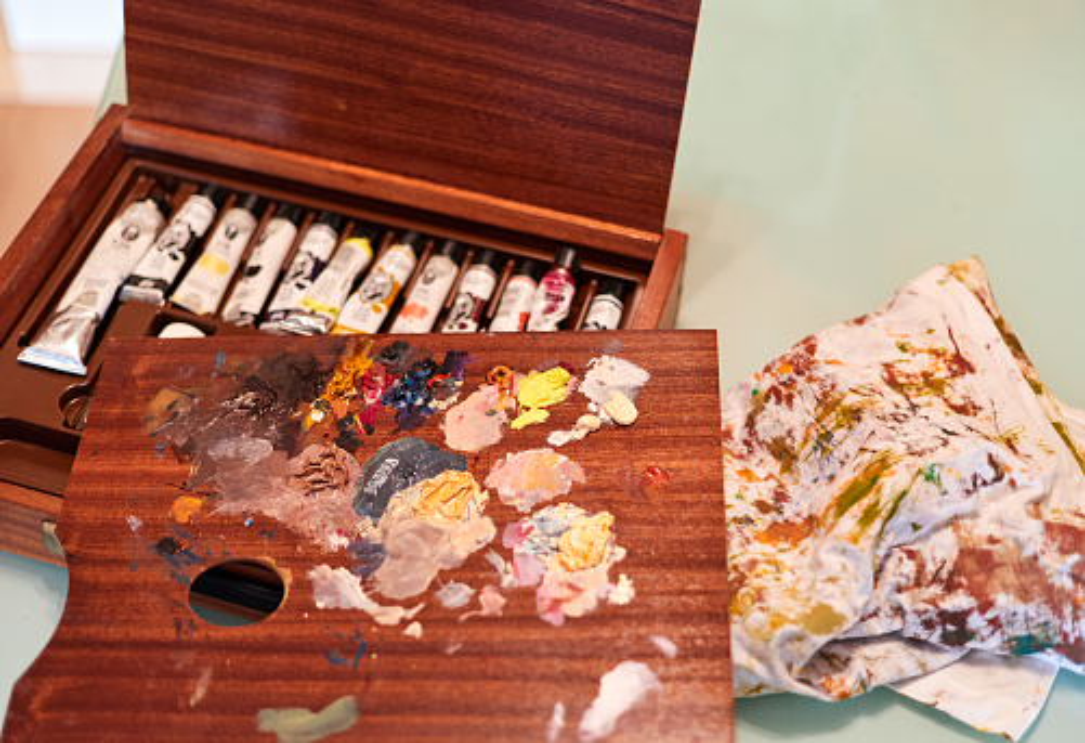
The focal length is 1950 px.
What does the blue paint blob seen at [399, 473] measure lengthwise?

close to 5.1 cm

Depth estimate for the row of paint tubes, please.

That's 103.1 cm.

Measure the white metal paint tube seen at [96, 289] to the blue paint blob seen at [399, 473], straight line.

Approximately 25.7 cm.

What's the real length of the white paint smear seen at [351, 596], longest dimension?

That's around 4.4 cm.

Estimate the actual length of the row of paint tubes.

close to 28.8 cm

